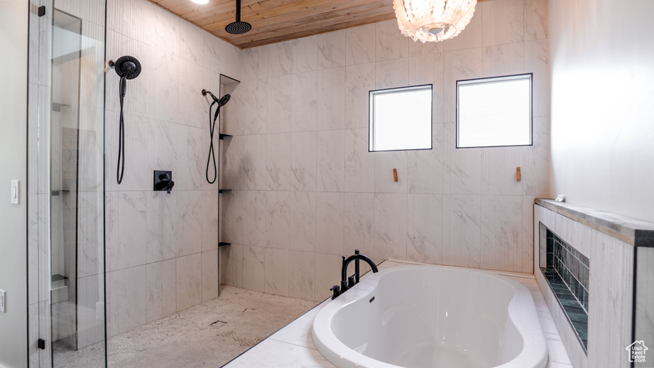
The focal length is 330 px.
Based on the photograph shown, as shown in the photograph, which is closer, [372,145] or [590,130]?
[590,130]

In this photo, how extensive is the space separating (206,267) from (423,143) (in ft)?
7.42

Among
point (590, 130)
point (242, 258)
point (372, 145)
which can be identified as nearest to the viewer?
point (590, 130)

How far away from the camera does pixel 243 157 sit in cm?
341

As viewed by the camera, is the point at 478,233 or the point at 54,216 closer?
the point at 54,216

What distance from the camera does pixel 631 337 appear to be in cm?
73

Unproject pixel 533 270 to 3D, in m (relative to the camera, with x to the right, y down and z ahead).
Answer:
(1.49, 0.62, 2.37)

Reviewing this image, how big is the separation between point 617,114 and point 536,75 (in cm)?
161

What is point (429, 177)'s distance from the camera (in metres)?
2.65

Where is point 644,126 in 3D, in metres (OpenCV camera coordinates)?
(0.79, -0.14, 0.82)

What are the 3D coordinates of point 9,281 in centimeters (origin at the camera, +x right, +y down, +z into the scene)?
(-176, 54, 183)

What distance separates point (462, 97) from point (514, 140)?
1.68 feet

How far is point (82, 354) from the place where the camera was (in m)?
1.46

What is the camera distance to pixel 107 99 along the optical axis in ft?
7.62

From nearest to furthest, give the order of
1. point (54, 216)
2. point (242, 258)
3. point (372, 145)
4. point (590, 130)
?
1. point (590, 130)
2. point (54, 216)
3. point (372, 145)
4. point (242, 258)

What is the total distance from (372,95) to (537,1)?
1.34 m

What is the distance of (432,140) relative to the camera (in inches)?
104

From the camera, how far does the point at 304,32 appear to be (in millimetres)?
3070

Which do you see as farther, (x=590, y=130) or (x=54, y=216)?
(x=54, y=216)

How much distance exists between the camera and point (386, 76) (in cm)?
281

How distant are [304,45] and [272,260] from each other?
2.12 metres

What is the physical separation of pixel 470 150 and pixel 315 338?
6.08ft

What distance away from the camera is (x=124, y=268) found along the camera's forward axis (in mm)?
2408
